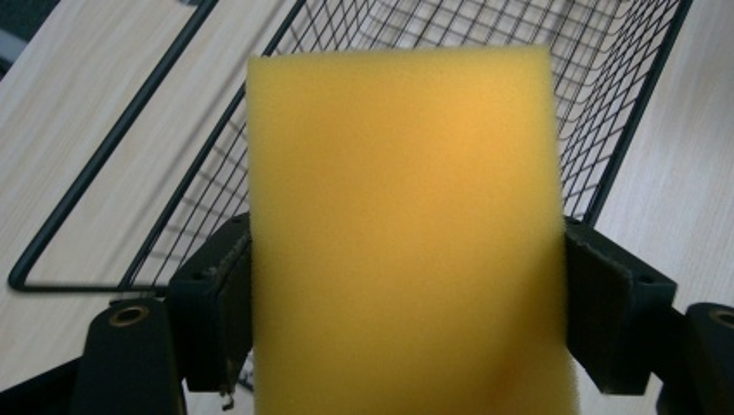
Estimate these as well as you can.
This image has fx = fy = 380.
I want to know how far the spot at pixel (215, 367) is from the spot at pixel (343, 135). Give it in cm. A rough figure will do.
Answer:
5 cm
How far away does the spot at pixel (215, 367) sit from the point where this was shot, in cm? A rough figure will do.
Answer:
7 cm
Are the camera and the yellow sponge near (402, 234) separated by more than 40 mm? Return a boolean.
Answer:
true
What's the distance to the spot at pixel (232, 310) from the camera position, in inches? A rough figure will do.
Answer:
3 in
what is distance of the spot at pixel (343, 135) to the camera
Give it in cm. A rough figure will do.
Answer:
8 cm
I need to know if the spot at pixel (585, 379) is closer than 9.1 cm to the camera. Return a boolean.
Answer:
false
